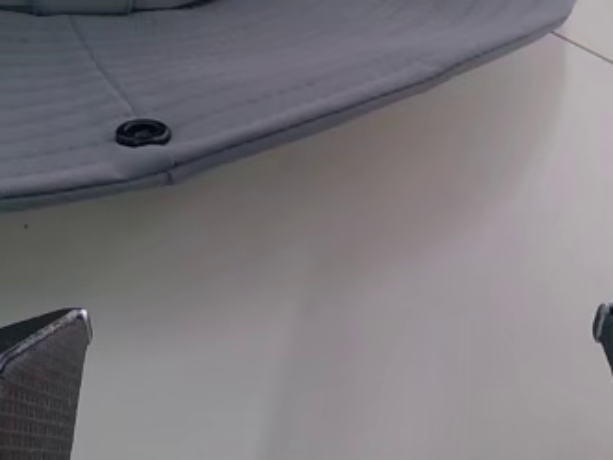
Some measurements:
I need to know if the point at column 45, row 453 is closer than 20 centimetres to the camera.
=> Yep
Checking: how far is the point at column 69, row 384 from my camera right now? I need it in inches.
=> 3.5 inches or so.
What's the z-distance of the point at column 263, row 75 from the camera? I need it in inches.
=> 5.9 inches.
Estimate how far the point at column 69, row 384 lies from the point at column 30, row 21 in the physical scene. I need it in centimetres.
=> approx 10.5 centimetres
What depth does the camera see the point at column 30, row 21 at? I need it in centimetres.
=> I'd estimate 16.3 centimetres.
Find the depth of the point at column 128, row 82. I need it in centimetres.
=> I'd estimate 14.7 centimetres.
